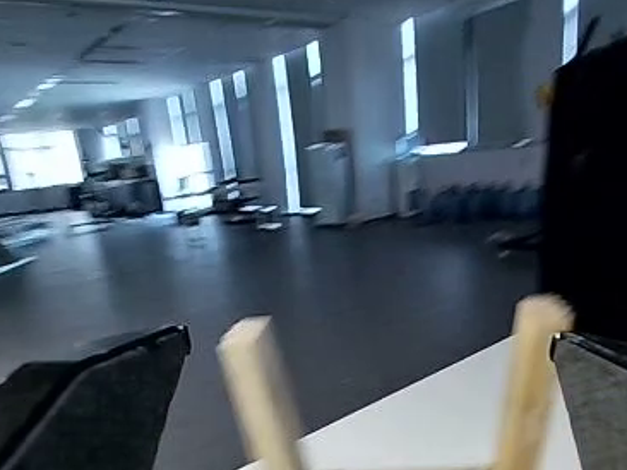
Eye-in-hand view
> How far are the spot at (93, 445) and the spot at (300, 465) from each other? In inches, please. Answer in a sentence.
The distance from the spot at (93, 445) to the spot at (300, 465) is 8.9 in.
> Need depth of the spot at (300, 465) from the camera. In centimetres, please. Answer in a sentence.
The spot at (300, 465) has a depth from the camera of 27.4 cm.
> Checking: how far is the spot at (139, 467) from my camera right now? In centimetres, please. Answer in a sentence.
Looking through the camera, the spot at (139, 467) is about 8.2 cm away.
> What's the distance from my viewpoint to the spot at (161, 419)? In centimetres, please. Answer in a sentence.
The spot at (161, 419) sits 9.2 cm from the camera.
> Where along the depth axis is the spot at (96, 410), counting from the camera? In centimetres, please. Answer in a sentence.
Measured from the camera, the spot at (96, 410) is 7.3 cm away.
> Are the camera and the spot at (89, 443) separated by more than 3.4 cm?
Yes
